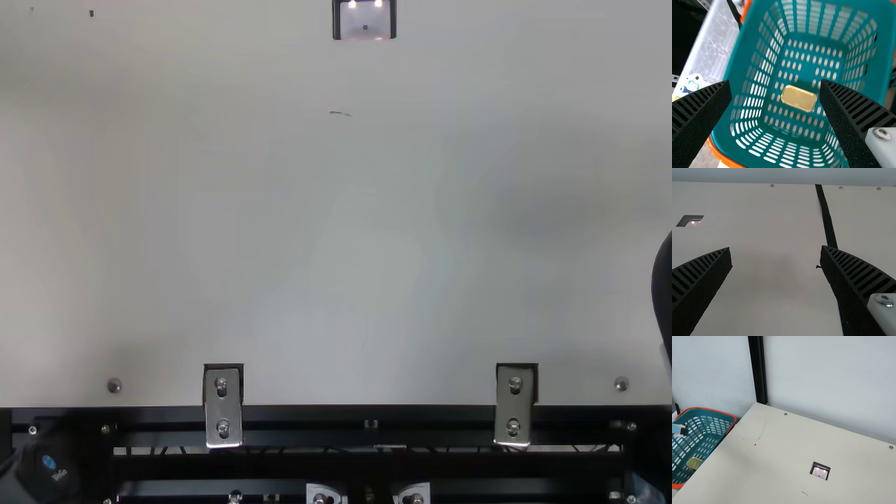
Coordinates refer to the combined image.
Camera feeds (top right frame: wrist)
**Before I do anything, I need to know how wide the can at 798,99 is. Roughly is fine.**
~2 inches.

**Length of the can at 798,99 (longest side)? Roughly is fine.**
~4 inches.

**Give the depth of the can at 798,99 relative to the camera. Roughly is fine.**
~14 inches.

